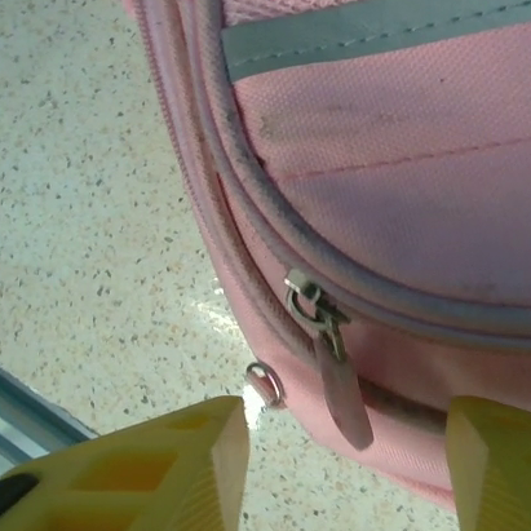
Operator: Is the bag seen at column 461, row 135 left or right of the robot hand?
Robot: right
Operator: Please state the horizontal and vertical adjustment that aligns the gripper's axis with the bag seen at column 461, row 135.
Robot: right by 1.9 cm; up by 5.0 cm
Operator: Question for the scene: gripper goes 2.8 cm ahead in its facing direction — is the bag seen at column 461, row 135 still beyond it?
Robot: no
